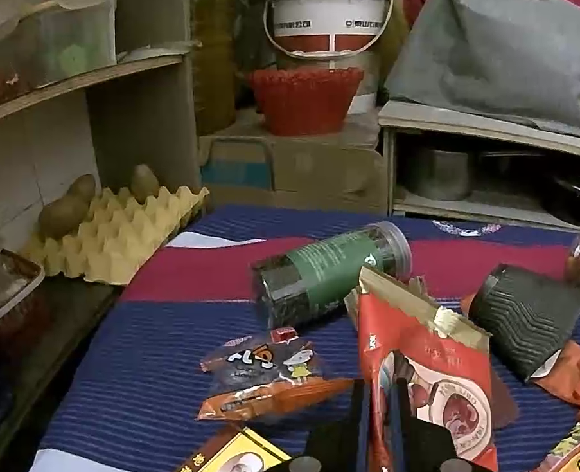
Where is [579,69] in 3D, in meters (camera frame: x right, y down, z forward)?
(0.563, -0.378, 0.613)

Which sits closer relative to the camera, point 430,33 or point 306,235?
point 306,235

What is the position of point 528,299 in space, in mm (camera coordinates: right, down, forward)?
(164, 41, 237)

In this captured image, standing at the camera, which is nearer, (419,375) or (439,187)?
(419,375)

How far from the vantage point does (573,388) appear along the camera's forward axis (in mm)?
208

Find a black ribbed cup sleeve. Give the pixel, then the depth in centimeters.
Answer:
(527, 316), 23.2 centimeters

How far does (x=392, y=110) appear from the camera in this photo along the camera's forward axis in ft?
2.601

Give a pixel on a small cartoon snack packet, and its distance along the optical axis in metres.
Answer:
(270, 364), 0.219 metres

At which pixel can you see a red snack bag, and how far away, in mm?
(431,374), 130 mm

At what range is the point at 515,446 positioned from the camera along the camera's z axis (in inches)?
7.28

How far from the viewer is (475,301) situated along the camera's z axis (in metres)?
0.261

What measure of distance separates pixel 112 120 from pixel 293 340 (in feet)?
2.299

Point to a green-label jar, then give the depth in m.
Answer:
[328,274], 0.293 m

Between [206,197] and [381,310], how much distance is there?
0.658 metres

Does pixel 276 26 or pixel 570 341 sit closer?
pixel 570 341

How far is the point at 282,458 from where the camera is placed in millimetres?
185

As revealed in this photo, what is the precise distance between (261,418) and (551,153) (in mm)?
873

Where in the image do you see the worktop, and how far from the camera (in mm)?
(135, 335), 314 mm

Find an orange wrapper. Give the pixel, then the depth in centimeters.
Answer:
(572, 374), 21.6 centimeters

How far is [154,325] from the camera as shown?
324 mm

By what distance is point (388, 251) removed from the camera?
31.7cm

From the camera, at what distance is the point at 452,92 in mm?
823

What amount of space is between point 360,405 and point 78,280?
1.927ft
